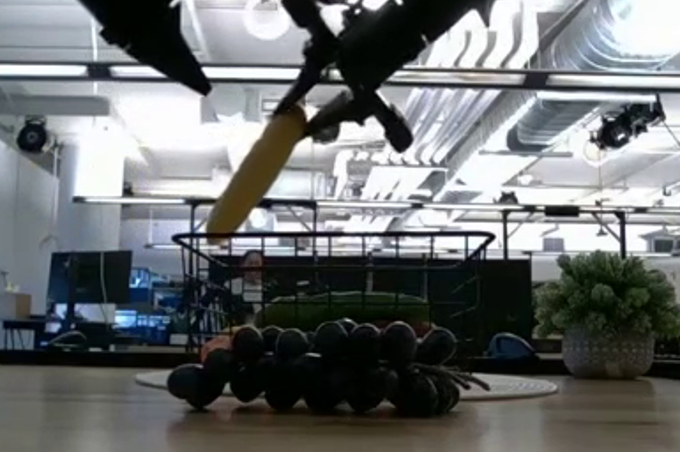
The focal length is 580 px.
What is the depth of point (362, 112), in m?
0.567
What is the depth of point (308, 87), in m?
0.548
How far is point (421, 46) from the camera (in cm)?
52.4
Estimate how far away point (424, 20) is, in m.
0.503
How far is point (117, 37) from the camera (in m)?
0.421
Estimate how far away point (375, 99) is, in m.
0.569
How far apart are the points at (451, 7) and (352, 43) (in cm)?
8.9
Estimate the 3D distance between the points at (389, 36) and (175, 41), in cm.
18.8
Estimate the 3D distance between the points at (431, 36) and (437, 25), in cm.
1.1
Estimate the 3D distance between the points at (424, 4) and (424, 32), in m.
0.023
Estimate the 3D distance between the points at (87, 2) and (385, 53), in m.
0.258
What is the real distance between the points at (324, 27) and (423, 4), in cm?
9.1
